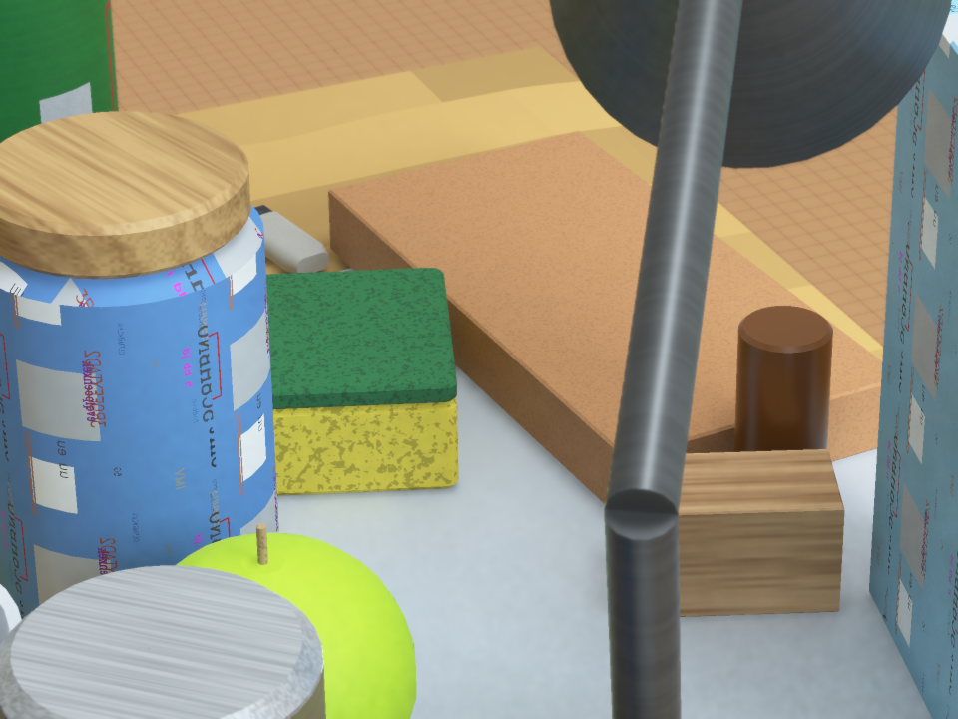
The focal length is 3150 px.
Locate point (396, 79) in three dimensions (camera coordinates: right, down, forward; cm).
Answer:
(-3.1, -10.4, 116.9)

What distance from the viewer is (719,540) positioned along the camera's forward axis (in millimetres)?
840

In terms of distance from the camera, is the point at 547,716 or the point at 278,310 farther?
the point at 278,310

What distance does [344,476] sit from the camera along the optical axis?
0.905 metres

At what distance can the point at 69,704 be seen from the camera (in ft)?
2.004

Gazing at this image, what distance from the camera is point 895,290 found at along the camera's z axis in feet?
2.648

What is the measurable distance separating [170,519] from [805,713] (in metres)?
0.171

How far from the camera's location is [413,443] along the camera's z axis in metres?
0.901

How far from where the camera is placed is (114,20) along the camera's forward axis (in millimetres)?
2950

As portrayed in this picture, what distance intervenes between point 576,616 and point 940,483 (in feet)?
0.392

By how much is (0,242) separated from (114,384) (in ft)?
0.148

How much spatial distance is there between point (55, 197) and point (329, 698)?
0.144 metres

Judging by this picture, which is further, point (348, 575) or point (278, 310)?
point (278, 310)

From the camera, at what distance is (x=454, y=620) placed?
85.2cm

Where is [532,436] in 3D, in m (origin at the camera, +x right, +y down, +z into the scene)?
(0.016, 0.023, 0.935)

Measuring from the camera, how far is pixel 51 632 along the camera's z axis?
2.075 ft

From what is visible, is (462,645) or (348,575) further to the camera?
(462,645)
